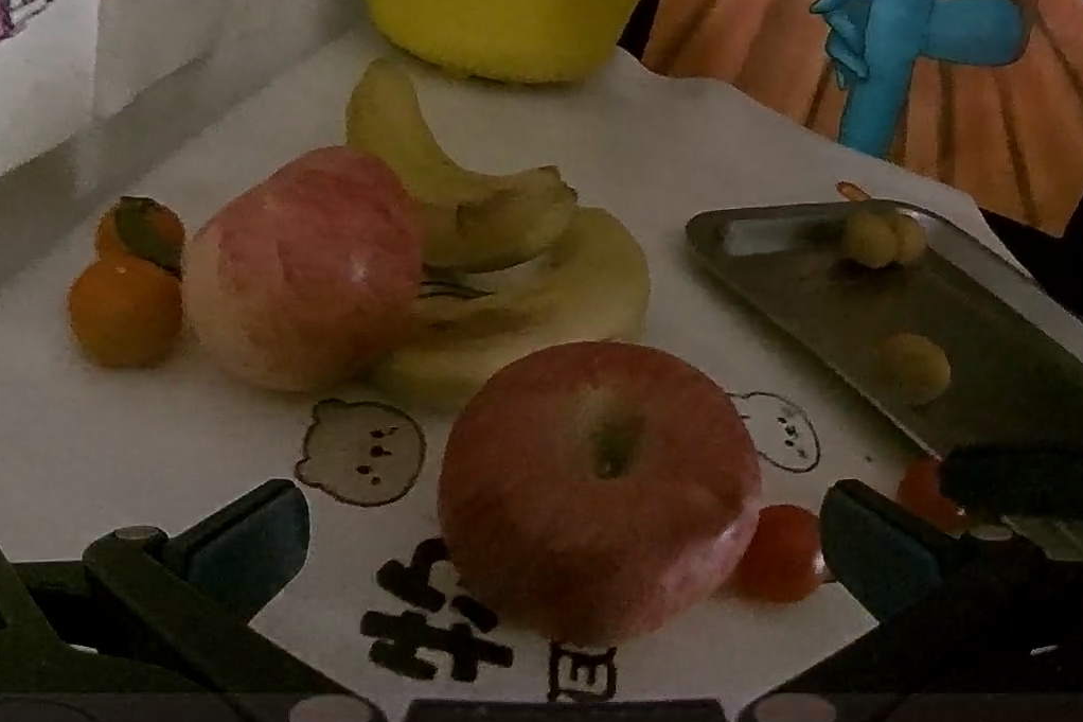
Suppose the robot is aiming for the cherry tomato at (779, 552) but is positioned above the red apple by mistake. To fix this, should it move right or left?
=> right
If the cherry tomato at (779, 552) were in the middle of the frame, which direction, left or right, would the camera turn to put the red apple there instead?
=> left
